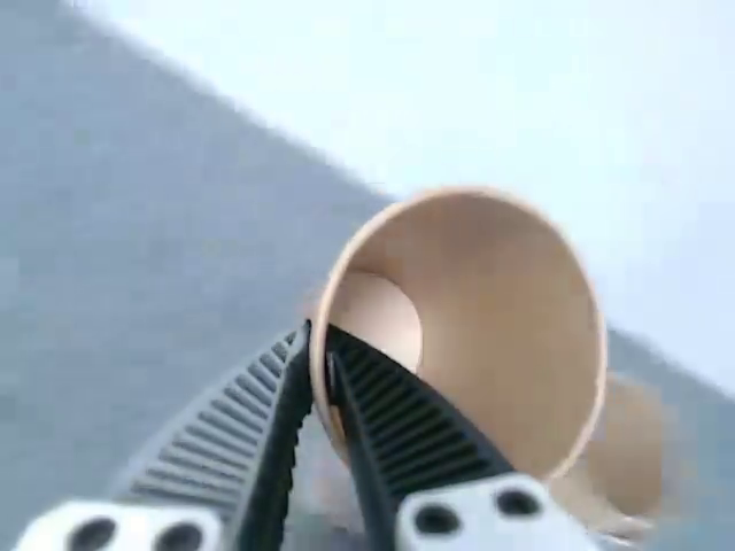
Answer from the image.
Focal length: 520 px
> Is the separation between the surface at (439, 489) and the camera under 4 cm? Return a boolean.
False
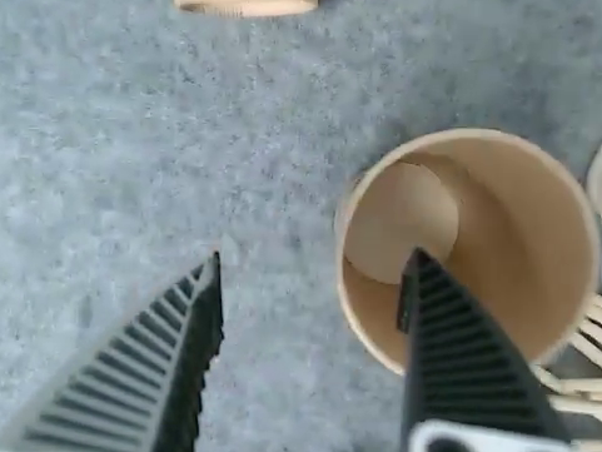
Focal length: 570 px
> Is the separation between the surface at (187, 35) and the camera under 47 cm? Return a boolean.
True
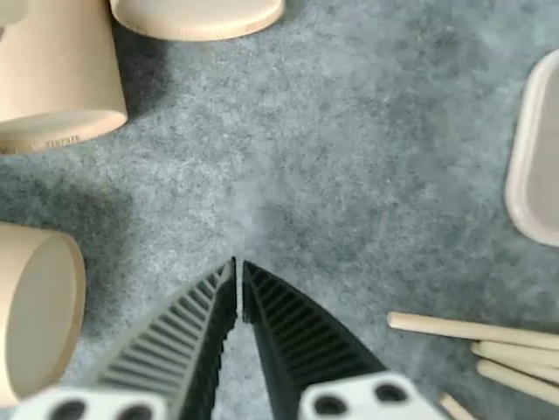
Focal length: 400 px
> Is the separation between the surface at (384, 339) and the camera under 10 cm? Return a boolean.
False
